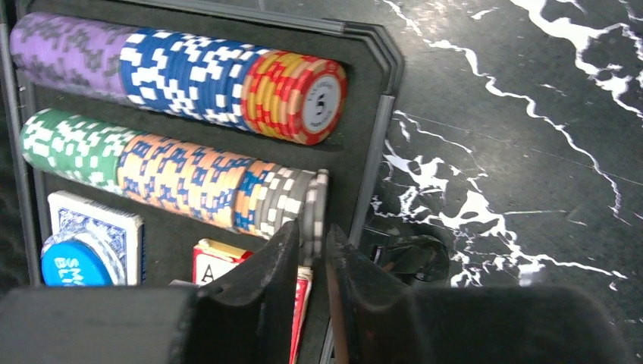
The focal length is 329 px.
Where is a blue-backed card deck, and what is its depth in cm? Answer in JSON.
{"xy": [95, 219], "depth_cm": 19.6}
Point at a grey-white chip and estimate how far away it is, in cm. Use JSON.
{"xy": [317, 198], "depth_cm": 14.9}
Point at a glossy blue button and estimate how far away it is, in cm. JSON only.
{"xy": [72, 262], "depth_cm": 18.9}
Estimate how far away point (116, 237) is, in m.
0.195
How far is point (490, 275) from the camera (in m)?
0.201
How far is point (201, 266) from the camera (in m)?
0.179
